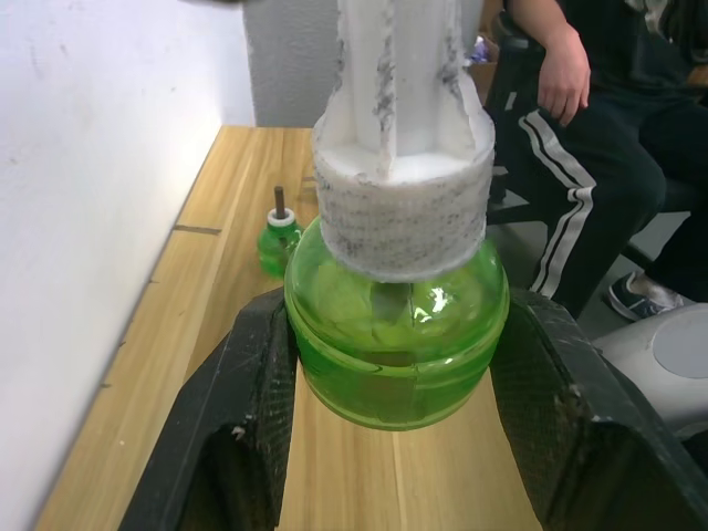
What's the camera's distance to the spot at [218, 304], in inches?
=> 13.6 in
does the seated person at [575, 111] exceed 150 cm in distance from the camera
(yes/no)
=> no
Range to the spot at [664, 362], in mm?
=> 301 mm
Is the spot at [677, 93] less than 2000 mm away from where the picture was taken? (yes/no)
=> yes
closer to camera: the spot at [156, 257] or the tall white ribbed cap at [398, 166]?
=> the tall white ribbed cap at [398, 166]
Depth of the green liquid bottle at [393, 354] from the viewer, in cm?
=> 7.1 cm
